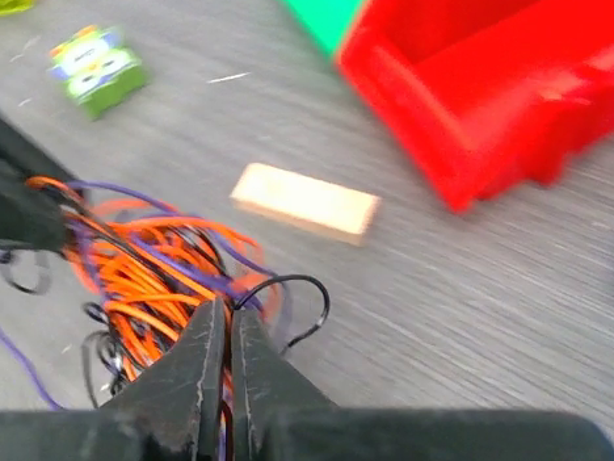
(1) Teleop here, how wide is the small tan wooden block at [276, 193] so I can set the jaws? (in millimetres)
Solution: around 27 millimetres
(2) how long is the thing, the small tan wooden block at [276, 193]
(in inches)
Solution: around 3.0 inches
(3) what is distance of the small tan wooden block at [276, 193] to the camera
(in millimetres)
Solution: around 308 millimetres
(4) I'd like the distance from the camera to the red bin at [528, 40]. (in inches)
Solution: around 12.8 inches
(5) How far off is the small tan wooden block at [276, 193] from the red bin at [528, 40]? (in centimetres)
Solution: around 17.4 centimetres
